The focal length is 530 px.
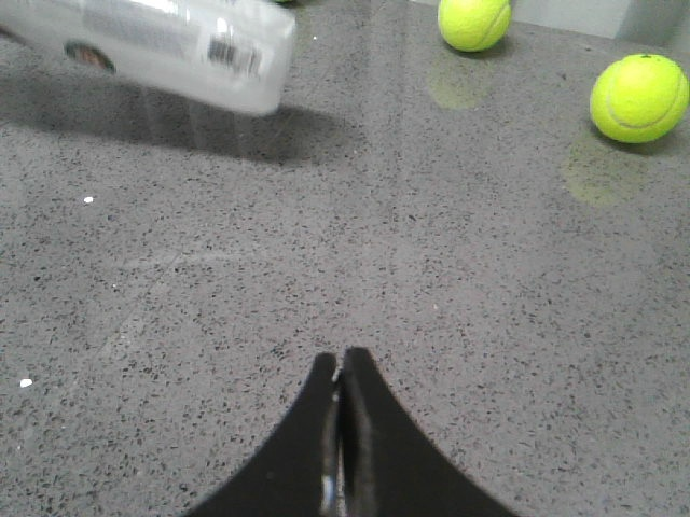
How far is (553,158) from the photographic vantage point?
0.408 metres

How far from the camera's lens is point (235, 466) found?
233mm

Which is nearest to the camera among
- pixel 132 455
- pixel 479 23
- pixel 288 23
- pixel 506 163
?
pixel 132 455

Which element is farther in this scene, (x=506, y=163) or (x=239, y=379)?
(x=506, y=163)

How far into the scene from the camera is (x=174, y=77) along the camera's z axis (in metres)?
0.326

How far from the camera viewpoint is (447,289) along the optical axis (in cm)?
31.1

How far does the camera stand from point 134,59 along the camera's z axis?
32.8 cm

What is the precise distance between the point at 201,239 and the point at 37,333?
10.0 centimetres

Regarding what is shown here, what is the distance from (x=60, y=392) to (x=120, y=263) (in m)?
0.083

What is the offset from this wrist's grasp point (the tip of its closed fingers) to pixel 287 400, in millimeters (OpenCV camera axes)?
(-29, 42, 140)

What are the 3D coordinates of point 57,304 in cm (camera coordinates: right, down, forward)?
(-15.3, 3.1, 28.9)

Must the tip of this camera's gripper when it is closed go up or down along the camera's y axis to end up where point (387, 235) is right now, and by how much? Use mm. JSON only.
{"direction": "up", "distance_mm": 39}

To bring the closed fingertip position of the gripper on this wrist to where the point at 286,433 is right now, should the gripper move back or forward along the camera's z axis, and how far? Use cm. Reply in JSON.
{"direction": "back", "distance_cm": 3.6}

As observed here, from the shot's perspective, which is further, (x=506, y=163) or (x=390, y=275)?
(x=506, y=163)

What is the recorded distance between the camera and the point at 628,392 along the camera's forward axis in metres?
0.270

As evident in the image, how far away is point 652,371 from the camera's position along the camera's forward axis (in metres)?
0.280

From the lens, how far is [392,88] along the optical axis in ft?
1.544

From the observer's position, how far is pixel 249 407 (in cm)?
25.3

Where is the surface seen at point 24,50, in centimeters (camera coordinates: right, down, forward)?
(-28.5, -17.6, 48.1)

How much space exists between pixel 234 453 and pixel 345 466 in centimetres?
15.6

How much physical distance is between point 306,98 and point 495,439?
1.025 ft

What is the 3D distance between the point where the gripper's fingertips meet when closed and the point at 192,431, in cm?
15.5

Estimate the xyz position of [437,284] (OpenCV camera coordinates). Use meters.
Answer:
(0.056, 0.023, 0.313)

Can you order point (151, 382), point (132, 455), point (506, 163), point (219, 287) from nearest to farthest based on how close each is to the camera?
point (132, 455) → point (151, 382) → point (219, 287) → point (506, 163)

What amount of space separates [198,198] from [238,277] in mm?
76

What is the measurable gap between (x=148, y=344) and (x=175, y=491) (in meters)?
0.078

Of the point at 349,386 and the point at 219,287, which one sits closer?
the point at 349,386
